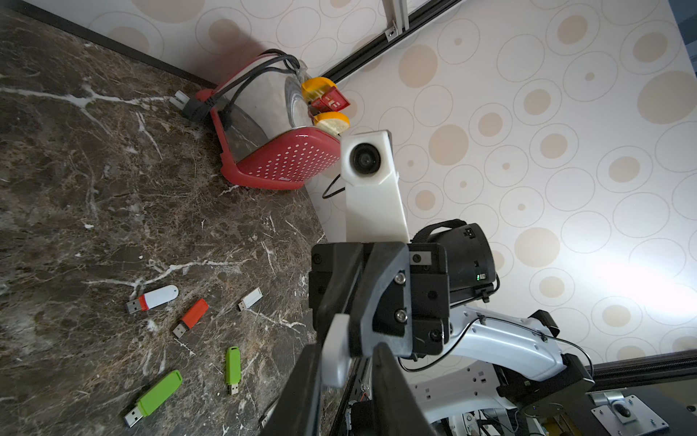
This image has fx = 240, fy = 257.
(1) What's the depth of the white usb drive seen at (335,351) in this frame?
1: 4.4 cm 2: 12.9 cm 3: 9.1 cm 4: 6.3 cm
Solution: 3
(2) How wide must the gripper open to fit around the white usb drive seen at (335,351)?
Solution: 1.1 cm
